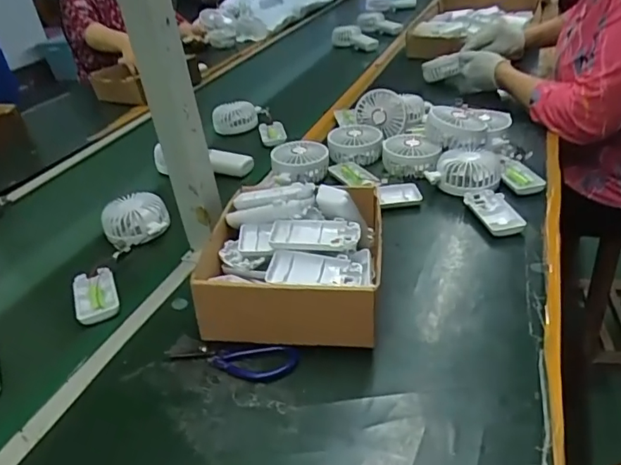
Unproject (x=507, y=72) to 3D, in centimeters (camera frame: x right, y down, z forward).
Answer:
(37.6, -30.5, 99.3)

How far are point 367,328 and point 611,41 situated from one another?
62.4 cm

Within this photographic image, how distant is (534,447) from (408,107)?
65.6 cm

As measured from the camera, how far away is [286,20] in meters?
1.577

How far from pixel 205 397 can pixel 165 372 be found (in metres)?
0.054

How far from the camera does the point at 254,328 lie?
49.1cm

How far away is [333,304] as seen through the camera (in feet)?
1.520

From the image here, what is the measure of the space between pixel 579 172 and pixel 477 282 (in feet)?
1.675

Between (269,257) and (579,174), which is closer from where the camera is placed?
(269,257)

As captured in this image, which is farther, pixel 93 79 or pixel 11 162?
pixel 93 79

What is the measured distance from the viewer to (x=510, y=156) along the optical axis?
0.800 metres

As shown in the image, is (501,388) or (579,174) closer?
(501,388)

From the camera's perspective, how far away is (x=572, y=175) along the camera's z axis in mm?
943

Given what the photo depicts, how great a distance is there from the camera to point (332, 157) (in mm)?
827

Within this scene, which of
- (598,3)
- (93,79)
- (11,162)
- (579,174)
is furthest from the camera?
(93,79)

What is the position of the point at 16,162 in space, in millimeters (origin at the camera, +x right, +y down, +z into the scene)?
(-621, -147, 1097)

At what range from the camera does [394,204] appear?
2.326 feet

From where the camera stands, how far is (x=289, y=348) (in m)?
0.495

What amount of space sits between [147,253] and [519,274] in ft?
1.539

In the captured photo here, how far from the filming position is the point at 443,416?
0.429m

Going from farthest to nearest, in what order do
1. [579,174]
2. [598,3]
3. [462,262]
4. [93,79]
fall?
[93,79], [579,174], [598,3], [462,262]

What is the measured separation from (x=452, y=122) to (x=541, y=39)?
552mm

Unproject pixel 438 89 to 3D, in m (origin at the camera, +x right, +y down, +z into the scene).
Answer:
(0.291, -0.324, 1.179)
